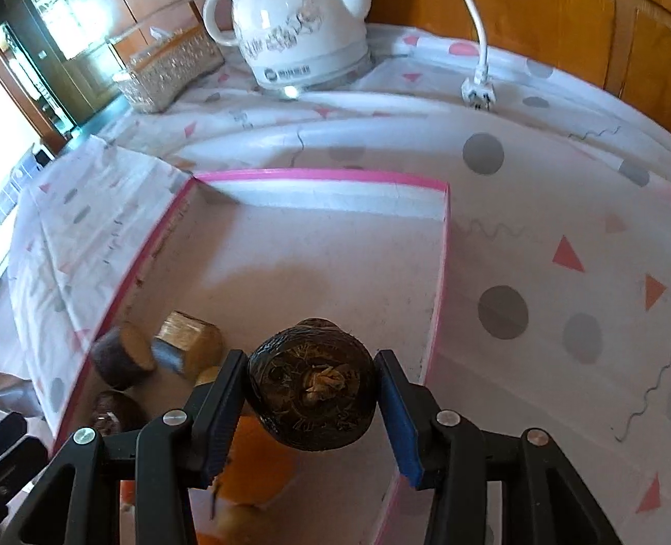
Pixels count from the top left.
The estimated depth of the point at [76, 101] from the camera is 245.3 cm.
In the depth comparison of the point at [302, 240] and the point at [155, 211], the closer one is the point at [302, 240].
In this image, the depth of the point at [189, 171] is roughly 27.3 cm.
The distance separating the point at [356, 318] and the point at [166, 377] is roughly 11.7 cm.
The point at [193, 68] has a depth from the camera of 41.8 cm.
